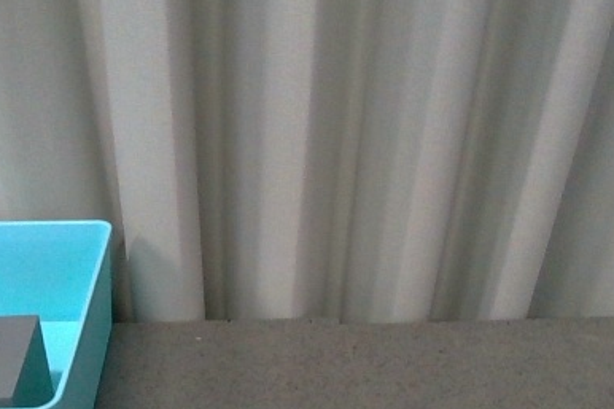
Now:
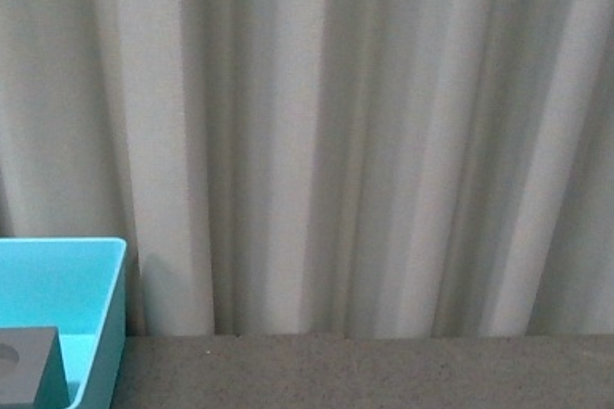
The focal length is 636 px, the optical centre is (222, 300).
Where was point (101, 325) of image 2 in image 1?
[84, 312]
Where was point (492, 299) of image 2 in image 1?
[491, 282]
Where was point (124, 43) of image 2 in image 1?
[106, 14]
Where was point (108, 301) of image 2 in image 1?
[92, 288]
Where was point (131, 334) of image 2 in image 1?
[118, 321]
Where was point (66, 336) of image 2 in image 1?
[48, 323]
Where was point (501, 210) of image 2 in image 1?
[501, 190]
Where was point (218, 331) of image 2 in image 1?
[209, 317]
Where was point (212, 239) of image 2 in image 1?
[201, 221]
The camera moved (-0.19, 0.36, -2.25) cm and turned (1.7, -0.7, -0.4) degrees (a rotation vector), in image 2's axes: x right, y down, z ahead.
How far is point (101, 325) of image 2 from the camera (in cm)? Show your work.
Same point in image 1: (84, 312)
Lens distortion: small
With the camera's turn undone = (84, 312) rotated by (-1.7, 0.7, 0.4) degrees = (92, 330)
Parallax in x = 92 - 101 = -9 px, too small to triangulate
Depth ≈ 44.3 cm
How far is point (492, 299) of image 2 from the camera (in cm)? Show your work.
Same point in image 1: (491, 282)
Lens distortion: small
With the camera's turn undone = (491, 282) rotated by (-1.7, 0.7, 0.4) degrees = (500, 303)
Parallax in x = 500 - 492 = 8 px, too small to triangulate
Depth ≈ 63.2 cm
